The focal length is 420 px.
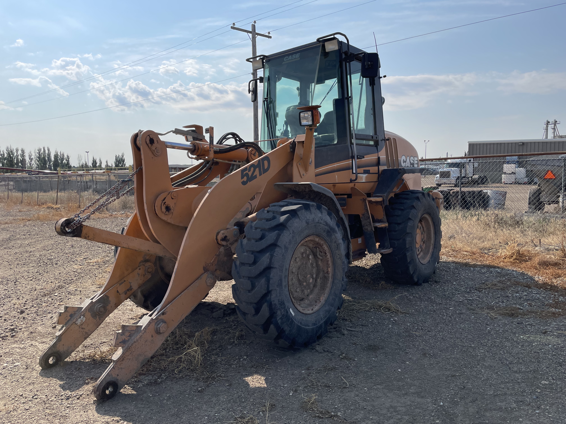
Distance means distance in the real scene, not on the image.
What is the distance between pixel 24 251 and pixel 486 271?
9.55 m

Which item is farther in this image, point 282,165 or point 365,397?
point 282,165

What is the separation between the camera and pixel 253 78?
620cm

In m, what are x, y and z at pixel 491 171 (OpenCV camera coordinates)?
(12.09, -2.37, 24.30)

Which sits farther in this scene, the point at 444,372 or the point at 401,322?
the point at 401,322

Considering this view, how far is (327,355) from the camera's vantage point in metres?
3.96

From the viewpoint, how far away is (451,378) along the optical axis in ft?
11.5

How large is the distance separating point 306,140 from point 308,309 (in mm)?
1812

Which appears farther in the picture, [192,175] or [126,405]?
[192,175]

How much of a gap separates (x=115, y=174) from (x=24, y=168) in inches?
1783

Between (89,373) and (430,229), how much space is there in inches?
204

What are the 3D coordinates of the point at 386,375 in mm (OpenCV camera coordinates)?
(884, 1395, 3561)

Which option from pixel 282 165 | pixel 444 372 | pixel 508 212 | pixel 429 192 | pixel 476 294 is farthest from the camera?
pixel 508 212

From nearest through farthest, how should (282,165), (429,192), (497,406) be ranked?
(497,406)
(282,165)
(429,192)

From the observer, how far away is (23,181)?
2964 centimetres

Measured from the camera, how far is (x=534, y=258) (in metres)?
7.36

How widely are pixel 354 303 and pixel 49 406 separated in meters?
3.53

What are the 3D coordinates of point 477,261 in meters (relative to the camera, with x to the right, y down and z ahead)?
(3.58, 0.92, 7.73)

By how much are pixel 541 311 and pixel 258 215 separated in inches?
150

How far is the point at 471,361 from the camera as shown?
12.5 feet

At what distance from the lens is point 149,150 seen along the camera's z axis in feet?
12.8

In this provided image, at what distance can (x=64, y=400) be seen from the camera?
3.27 meters

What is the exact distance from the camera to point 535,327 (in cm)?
461
